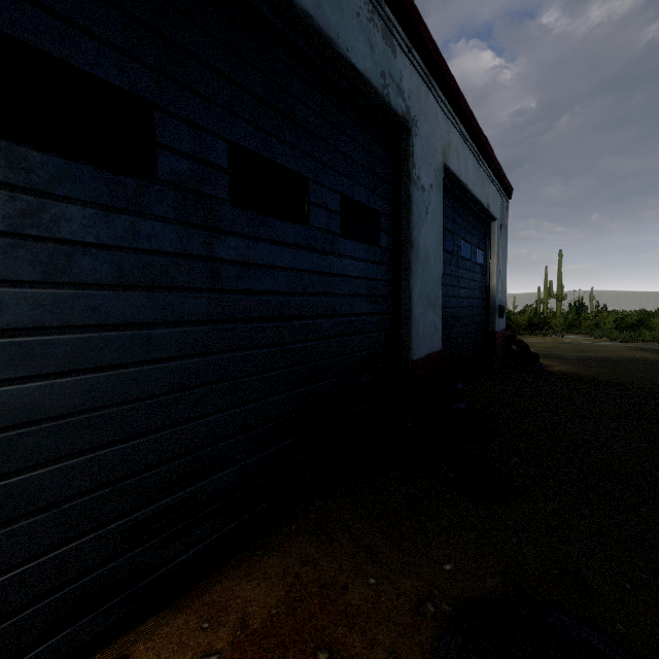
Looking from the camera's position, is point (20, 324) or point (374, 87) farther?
point (374, 87)

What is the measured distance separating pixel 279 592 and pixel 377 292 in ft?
7.89

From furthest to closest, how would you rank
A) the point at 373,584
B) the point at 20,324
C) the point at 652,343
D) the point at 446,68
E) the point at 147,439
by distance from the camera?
the point at 652,343
the point at 446,68
the point at 373,584
the point at 147,439
the point at 20,324

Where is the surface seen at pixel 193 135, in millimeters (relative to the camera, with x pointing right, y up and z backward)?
(-680, 967, -1642)

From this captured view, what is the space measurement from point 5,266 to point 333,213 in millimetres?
1989

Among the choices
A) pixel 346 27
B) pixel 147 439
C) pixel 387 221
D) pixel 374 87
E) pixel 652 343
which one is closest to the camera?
pixel 147 439

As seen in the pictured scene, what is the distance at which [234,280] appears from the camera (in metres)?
1.87

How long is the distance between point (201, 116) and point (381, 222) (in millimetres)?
1954

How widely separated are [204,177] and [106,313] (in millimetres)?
839

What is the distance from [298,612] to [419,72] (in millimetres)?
4540

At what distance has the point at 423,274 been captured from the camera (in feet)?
12.2

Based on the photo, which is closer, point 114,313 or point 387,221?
point 114,313

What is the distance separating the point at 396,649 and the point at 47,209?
223 cm

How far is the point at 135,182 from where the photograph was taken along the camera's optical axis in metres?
1.43

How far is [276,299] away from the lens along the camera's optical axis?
2.13m

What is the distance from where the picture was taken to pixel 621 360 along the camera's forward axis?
31.8 ft

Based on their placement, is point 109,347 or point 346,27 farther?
point 346,27

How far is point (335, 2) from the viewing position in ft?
7.42

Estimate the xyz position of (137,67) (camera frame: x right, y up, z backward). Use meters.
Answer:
(-0.83, 1.14, -1.43)

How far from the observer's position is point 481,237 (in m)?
6.64

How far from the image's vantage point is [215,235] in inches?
69.4

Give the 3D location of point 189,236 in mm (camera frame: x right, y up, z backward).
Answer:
(-696, 465, -1645)

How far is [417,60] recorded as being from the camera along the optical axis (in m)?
3.36
